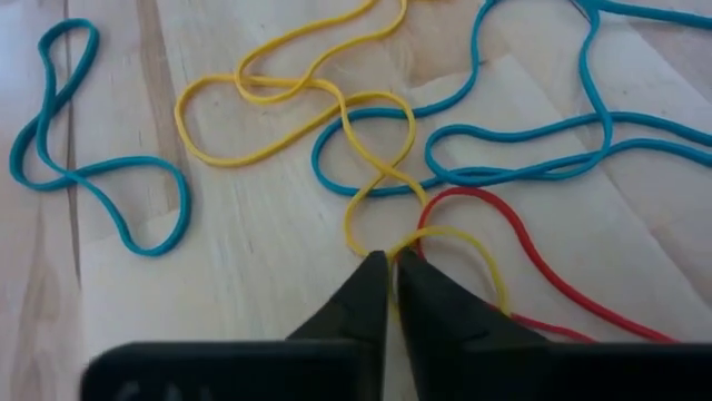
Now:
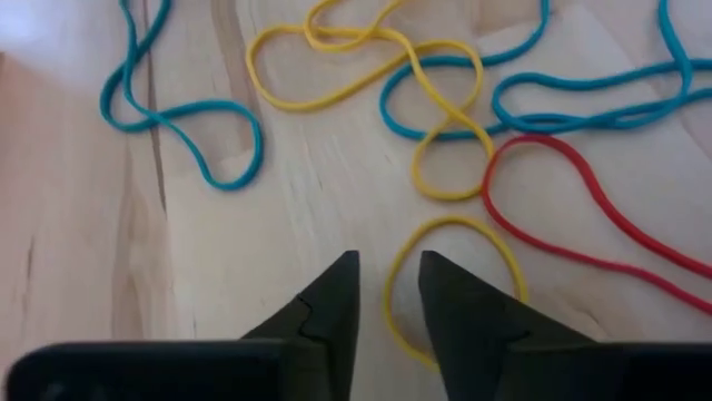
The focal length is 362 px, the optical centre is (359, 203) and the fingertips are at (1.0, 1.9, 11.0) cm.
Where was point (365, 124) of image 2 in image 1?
[298, 179]
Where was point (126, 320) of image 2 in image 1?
out of view
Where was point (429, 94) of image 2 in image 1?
[358, 151]
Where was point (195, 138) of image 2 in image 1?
[115, 198]
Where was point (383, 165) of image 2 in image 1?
[315, 223]
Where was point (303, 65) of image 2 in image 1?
[235, 117]
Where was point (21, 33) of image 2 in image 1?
out of view
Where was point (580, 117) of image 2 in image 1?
[510, 170]
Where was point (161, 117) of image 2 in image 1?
[78, 176]
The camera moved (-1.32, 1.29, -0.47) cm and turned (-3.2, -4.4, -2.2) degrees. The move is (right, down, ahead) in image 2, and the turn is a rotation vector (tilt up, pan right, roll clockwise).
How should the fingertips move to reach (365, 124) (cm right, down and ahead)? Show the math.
Match in image 1: (298, 179)
Lens distortion: small
Corrected for the turn = (298, 179) rotated by (3.2, 4.4, 2.2) degrees = (327, 157)
Shift in x = 327 − 365 = -38 px
Pixels from centre = 327 − 359 = -32 px
Depth = (focal length × move right − pixels from centre × move ahead) ÷ shift = (362 × (-1.32) − (-32) × (-0.47)) ÷ (-38) = (-477.84 − 15.04) ÷ (-38) = -492.88 ÷ (-38) = 13.0 cm
Right of the camera = (x − centre x) × depth ÷ focal length = (365 − 359) × 13.0 ÷ 362 = 0.2 cm
Down from the camera = (y − centre y) × depth ÷ focal length = (124 − 203) × 13.0 ÷ 362 = -2.8 cm
Offset = (right, down, depth) − fingertips = (0.2, -2.8, 13.0) − (1.0, 1.9, 11.0) = (-0.8, -4.7, 2.0) cm
Between the fingers? no
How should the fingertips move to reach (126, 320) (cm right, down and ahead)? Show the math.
Match in image 1: out of view, so can't triangulate
Estimated depth ≈ 11.9 cm
Right of the camera ≈ -7.8 cm
Down from the camera ≈ 3.9 cm
Offset = (right, down, depth) − fingertips = (-7.8, 3.9, 11.9) − (1.0, 1.9, 11.0) = (-8.8, 2.0, 0.9) cm
Between the fingers? no
